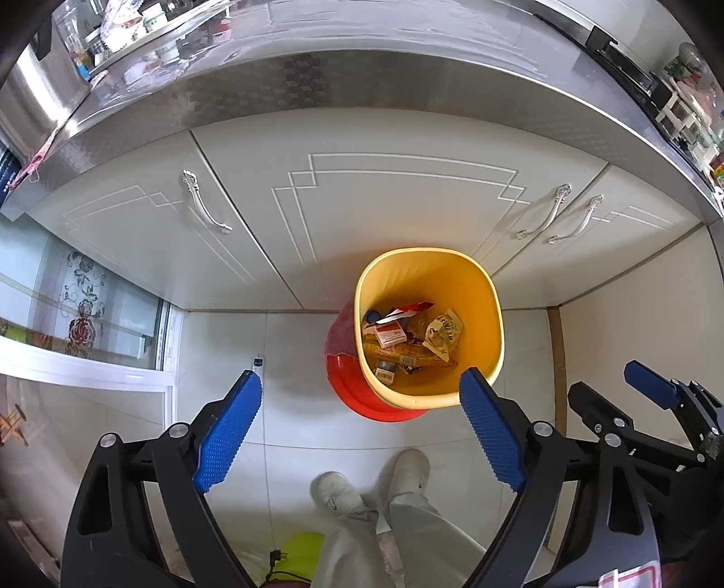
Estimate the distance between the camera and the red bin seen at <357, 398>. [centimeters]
53.1 centimetres
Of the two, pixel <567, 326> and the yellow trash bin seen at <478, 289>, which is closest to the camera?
The yellow trash bin seen at <478, 289>
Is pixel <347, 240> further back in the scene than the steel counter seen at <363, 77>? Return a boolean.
True
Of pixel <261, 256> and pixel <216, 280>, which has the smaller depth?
Pixel <261, 256>
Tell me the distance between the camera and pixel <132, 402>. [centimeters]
72.5 centimetres
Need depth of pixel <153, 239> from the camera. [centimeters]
35.3 centimetres
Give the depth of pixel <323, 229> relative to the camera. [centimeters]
36.2 centimetres
